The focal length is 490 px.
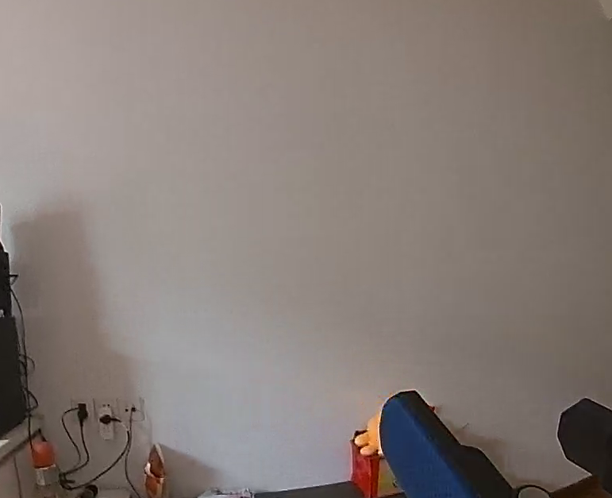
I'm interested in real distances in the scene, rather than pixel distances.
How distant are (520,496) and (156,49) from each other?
6.260ft

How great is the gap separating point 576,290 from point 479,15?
4.271ft

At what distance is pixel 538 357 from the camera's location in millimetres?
1882

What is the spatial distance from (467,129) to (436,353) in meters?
0.901

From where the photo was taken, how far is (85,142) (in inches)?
62.86

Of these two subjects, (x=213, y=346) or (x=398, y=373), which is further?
(x=398, y=373)

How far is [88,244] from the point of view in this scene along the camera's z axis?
1.550 metres

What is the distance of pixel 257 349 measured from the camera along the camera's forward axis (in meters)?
1.630

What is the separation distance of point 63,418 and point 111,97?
1.178m

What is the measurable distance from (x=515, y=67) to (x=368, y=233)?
114.8 cm

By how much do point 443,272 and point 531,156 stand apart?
0.716m

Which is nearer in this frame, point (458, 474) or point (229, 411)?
point (458, 474)

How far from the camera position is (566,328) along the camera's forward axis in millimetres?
1934

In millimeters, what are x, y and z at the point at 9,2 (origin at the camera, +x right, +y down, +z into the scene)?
(-1185, -1075, 1600)

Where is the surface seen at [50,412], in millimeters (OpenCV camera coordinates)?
(-848, 573, 1442)

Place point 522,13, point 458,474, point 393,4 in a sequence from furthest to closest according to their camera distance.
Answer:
point 522,13, point 393,4, point 458,474

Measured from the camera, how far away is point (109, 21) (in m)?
1.679

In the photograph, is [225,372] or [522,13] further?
[522,13]

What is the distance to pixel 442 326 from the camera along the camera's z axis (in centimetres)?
179.4

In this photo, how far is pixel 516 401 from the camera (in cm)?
183.6

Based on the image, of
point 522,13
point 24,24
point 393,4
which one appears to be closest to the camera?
point 24,24

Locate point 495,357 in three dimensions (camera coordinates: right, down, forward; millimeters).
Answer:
(781, 418, 1832)

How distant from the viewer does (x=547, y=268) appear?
194.1 cm
